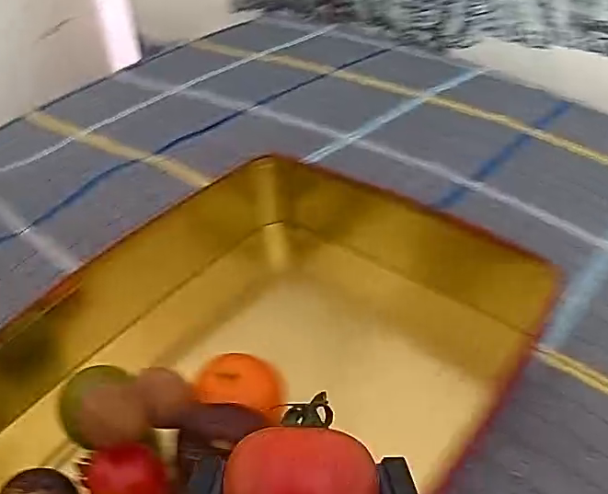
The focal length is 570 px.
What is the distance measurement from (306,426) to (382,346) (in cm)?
14.9

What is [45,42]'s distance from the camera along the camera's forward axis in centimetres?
100.0

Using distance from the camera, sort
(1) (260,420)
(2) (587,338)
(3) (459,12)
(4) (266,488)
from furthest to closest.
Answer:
(3) (459,12), (2) (587,338), (1) (260,420), (4) (266,488)

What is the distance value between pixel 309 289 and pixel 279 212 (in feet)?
0.190

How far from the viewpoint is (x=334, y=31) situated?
0.658 m

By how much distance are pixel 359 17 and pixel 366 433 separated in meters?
0.646

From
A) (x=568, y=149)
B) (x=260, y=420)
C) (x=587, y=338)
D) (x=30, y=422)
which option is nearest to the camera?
(x=260, y=420)

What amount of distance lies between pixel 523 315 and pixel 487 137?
214mm

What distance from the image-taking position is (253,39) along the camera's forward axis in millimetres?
651

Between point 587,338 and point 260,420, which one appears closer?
point 260,420

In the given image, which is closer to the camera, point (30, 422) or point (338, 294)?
point (30, 422)

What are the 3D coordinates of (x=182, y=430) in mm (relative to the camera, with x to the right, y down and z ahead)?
(-43, 64, 190)

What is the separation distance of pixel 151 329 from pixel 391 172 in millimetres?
199

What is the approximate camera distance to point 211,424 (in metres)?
0.186

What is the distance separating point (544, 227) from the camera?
33.1cm

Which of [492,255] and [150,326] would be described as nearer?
[492,255]

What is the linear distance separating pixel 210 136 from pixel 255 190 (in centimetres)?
15.0

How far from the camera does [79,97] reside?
0.551 metres

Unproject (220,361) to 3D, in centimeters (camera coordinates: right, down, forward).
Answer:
(-3.3, 4.5, 22.0)

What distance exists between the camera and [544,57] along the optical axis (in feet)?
1.962

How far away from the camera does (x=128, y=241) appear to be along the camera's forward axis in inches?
10.16

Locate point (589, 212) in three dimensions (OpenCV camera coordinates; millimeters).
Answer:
(189, -28, 344)

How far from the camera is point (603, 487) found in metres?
0.193
